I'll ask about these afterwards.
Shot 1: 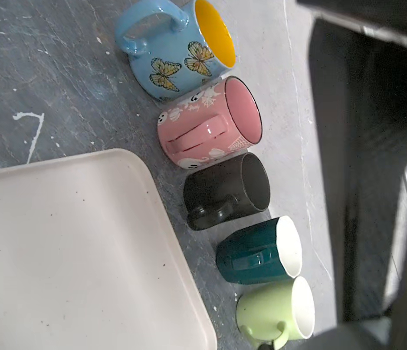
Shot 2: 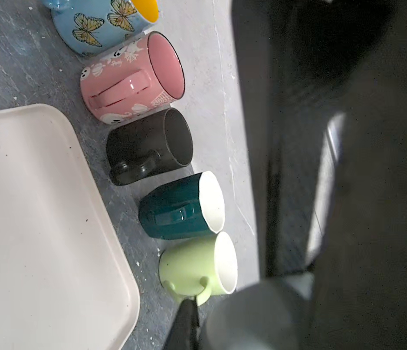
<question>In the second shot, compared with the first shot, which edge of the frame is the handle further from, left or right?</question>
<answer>right</answer>
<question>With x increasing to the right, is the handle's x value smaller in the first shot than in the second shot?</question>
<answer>no</answer>
